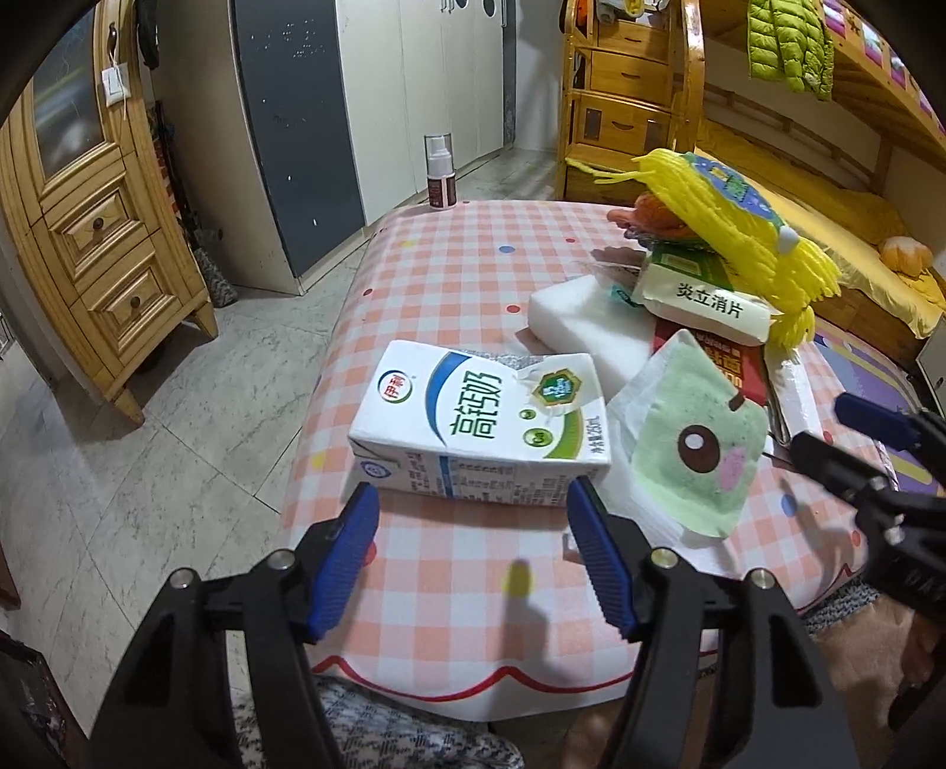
**Question:** Give your best guess for how wide the milk carton at (444, 423) is. Roughly is fine. Use a full sentence.
**Answer:** The width across the milk carton at (444, 423) works out to 3 inches.

**Question:** How long would the milk carton at (444, 423) be if I held it up to a ruler? Roughly is fine. Use a full sentence.
**Answer:** Taking its longest dimension, the milk carton at (444, 423) measures about 4 inches.

